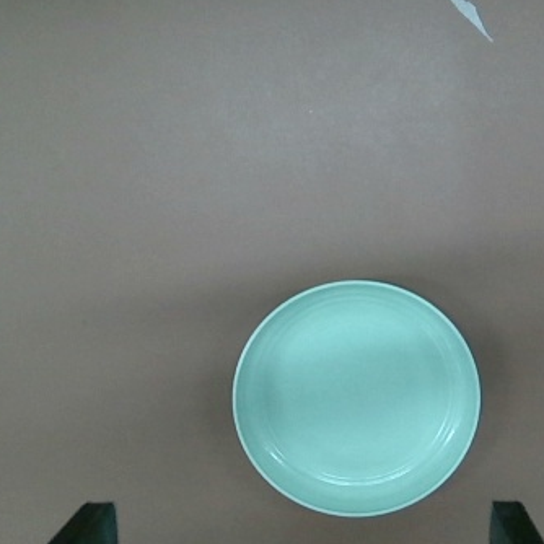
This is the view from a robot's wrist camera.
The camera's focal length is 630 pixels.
Along the approach vector, what's the offset from the TCP to the green plate at (357, 393) in cm? Leave out the unit. -> 36
What's the sideways correction so the jaws line up with the green plate at (357, 393) in cm? Leave out the unit. Count right as positive. -> 2
